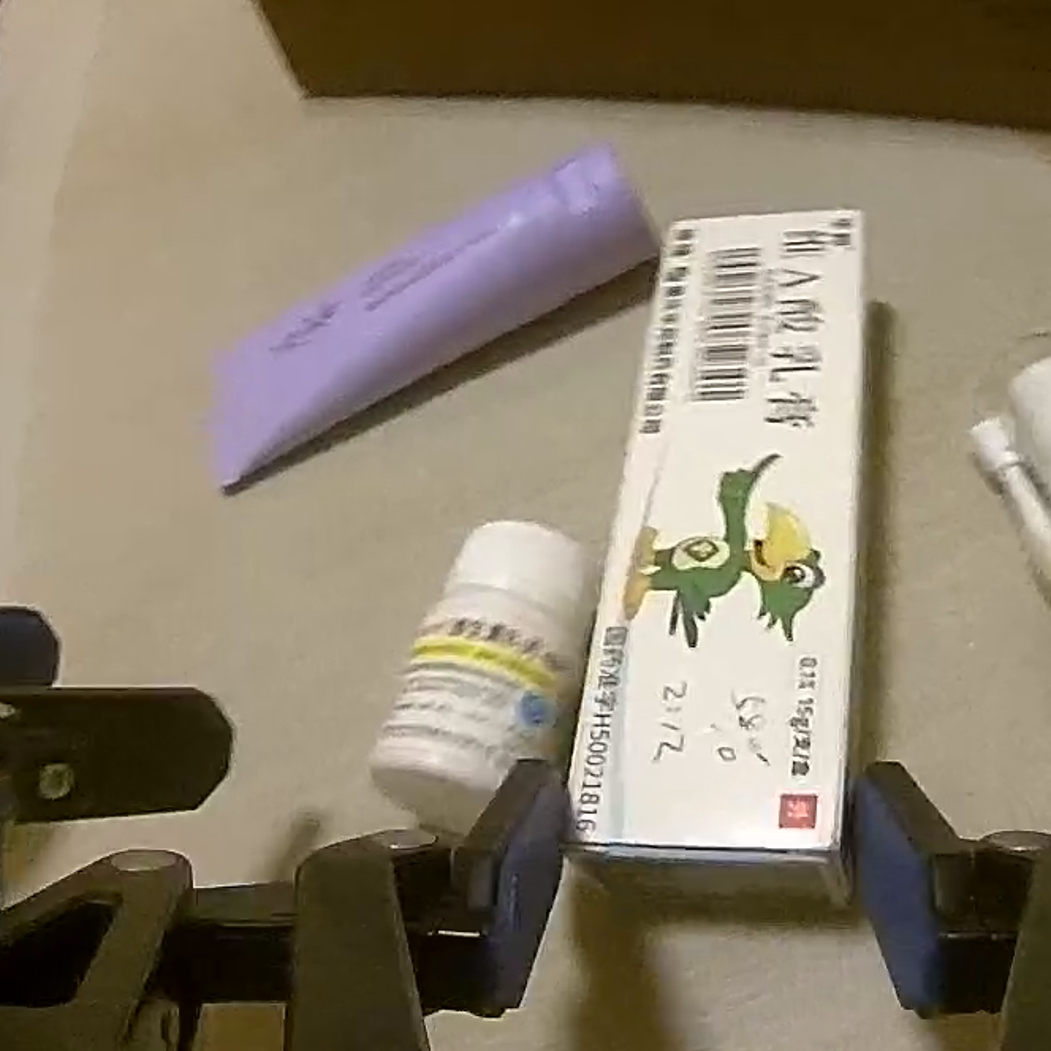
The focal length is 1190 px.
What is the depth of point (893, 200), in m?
0.261
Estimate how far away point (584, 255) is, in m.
0.245
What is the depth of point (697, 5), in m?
0.270
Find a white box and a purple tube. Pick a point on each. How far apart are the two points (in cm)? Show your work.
White box: pixel (714, 722), depth ≈ 14.3 cm
Purple tube: pixel (565, 228), depth ≈ 24.2 cm
Difference across the image ≈ 9.0 cm
Depth difference = 24.2 - 14.3 = 9.9 cm
Distance = sqrt(difference across the image^2 + depth difference^2) = sqrt(9.0^2 + 9.9^2) = 13.4 cm
